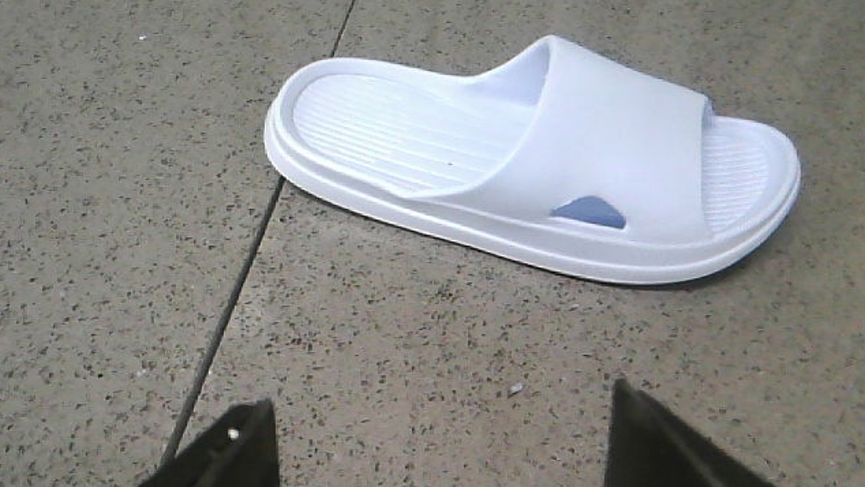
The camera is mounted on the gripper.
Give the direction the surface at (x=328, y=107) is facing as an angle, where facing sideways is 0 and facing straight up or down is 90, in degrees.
roughly 80°
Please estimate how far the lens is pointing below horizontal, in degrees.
roughly 49°
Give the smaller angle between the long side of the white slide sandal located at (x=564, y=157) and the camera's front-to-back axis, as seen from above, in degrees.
roughly 81°
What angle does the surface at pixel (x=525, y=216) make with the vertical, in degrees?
roughly 13°
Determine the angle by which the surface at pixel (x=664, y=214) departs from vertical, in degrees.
roughly 49°
